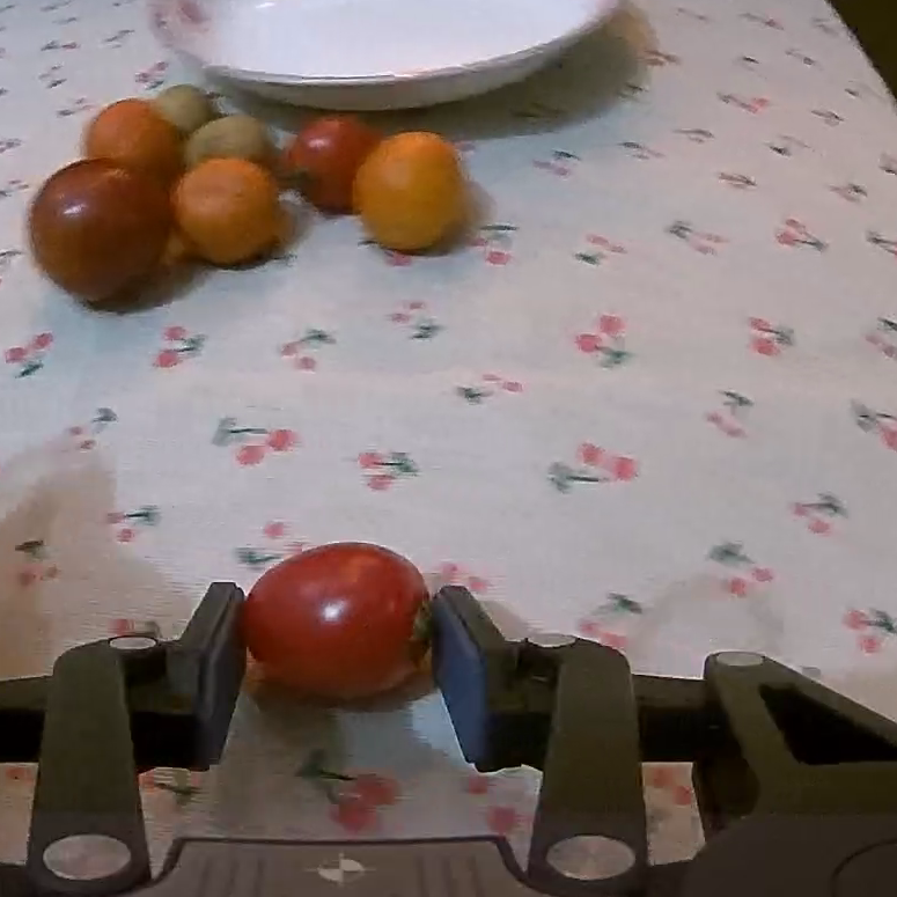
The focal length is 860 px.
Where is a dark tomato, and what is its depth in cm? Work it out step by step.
Pixel: (323, 159)
Opposite edges: (310, 202), (344, 117)
Size in the image = √((344 − 310)² + (202 − 117)²) = 92 px
Actual size ≈ 2.8 cm
Depth = focal length × actual size / size in the image = 860 × 2.8 / 92 = 26.2 cm
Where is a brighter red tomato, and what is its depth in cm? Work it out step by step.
Pixel: (336, 624)
Opposite edges: (335, 544), (335, 698)
Size in the image = 698 − 544 = 154 px
Actual size ≈ 2.5 cm
Depth = focal length × actual size / size in the image = 860 × 2.5 / 154 = 14.0 cm
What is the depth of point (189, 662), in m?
0.10
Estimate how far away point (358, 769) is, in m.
0.15
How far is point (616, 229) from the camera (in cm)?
23.7
